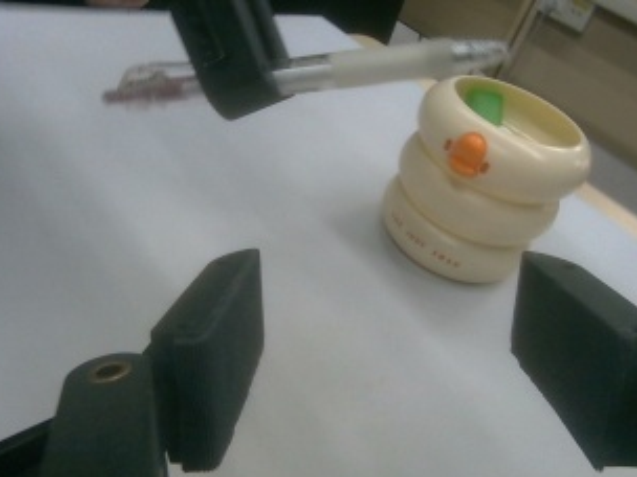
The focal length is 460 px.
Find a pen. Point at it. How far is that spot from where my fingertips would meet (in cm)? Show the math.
Where the fingertips would meet: pixel (383, 277), depth ≈ 11.2 cm
Pen: pixel (441, 57), depth ≈ 14.7 cm
Forward = object depth − fingertip depth = 14.7 − 11.2 = 3.5 cm
Right of the fingertips ≈ 2.2 cm
Down from the fingertips ≈ -6.9 cm
Total distance = √(forward² + right² + down²) = √(3.5² + 2.2² + (-6.9)²) = 8.0 cm
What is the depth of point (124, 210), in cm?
25.3
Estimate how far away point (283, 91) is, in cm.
15.7
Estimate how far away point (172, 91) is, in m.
0.170
